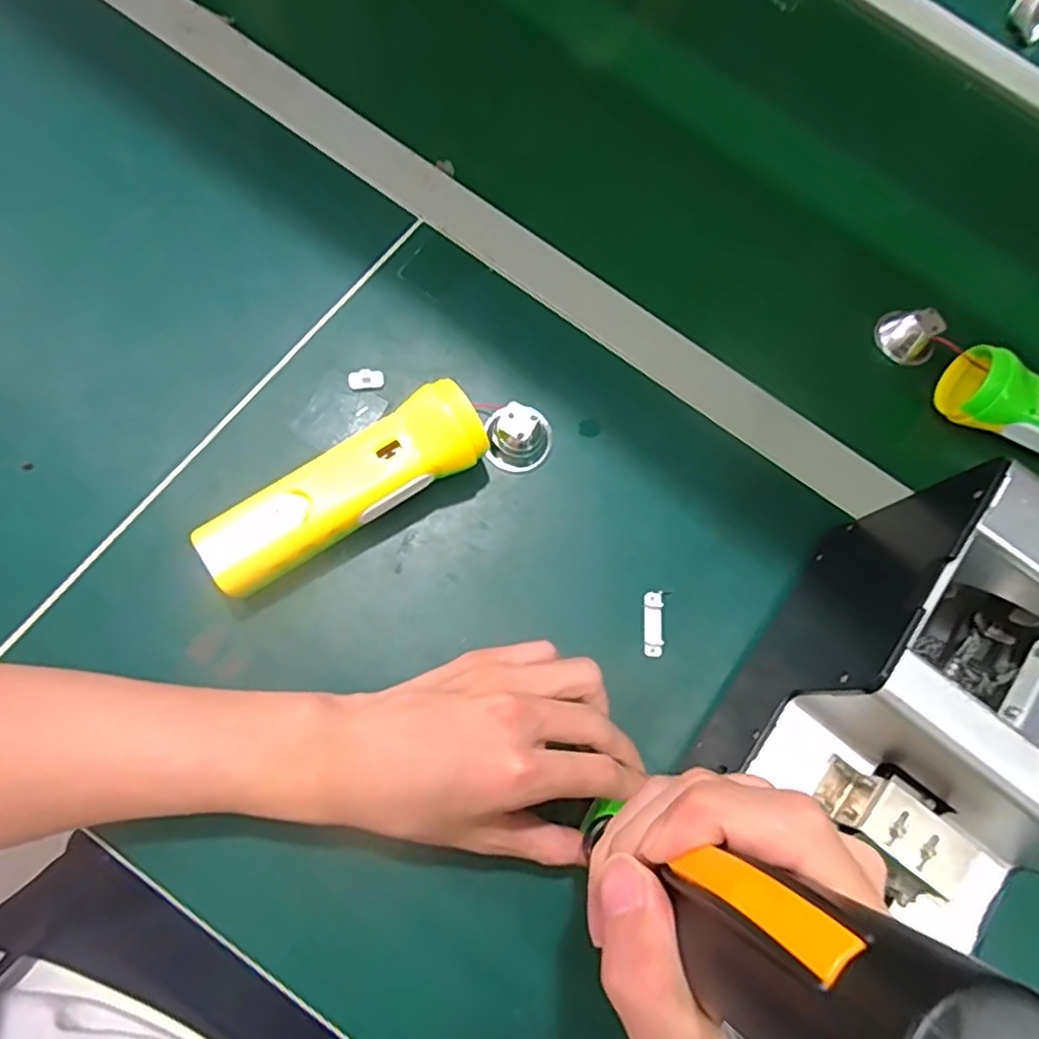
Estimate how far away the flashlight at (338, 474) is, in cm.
37.3
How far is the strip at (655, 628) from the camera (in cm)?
39.3
